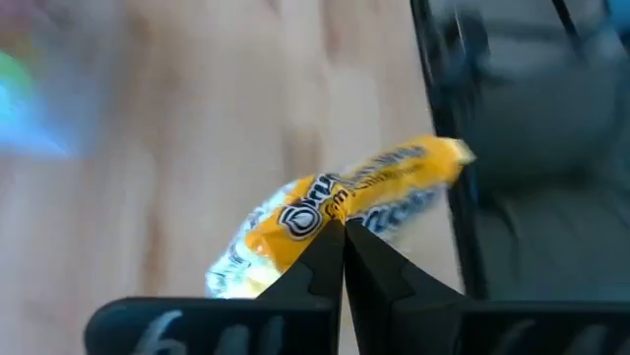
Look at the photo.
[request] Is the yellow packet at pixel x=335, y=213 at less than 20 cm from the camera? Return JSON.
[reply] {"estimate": true}
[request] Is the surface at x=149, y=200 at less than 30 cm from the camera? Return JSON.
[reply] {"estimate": true}
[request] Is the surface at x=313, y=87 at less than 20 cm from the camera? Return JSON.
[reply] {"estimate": false}
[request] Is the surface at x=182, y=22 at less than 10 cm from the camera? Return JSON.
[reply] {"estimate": false}
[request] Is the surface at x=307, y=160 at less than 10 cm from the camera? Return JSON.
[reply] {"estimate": false}
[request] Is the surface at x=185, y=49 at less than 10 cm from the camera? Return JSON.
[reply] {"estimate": false}
